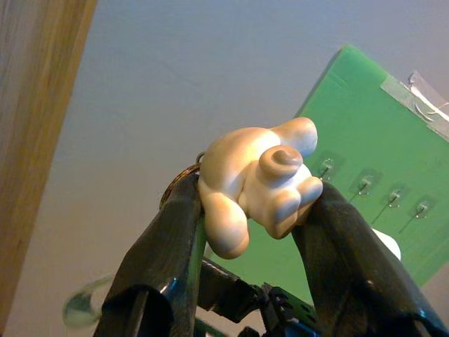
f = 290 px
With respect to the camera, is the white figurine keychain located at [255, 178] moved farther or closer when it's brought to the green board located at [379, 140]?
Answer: Farther.
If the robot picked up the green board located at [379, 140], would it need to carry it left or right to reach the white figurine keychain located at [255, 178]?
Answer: Left.
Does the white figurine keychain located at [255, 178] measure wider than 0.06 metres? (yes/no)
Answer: No.
